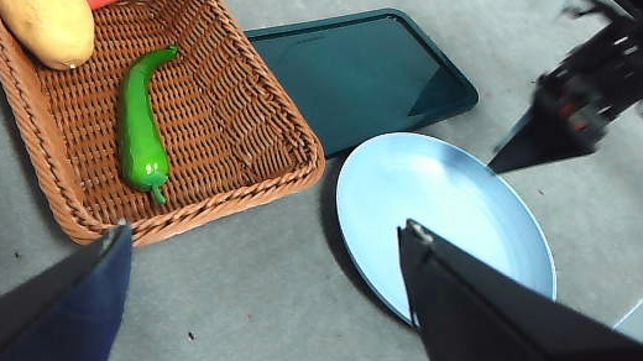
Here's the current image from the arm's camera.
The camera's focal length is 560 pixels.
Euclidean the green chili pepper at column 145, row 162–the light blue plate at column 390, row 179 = 23.4 cm
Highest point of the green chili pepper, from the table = 4.5 cm
